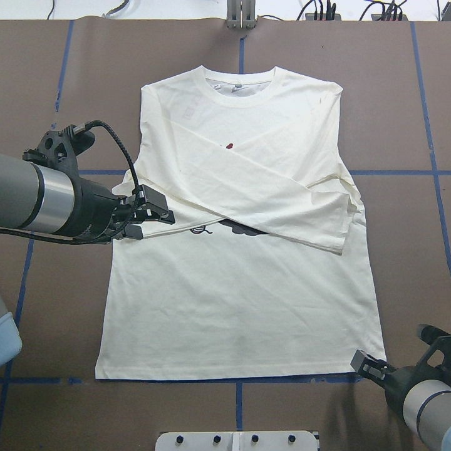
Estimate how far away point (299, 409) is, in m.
0.741
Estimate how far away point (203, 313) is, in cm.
79.4
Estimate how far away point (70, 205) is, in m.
0.496
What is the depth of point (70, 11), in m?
1.185
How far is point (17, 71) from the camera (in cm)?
98.2
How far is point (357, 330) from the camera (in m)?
0.790
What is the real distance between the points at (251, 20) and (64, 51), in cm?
43.5
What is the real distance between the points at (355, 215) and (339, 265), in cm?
10.8
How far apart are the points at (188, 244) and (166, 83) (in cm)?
38.2
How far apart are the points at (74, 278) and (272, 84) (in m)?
0.581
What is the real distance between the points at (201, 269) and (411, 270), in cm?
39.7
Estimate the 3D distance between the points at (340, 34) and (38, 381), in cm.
96.2
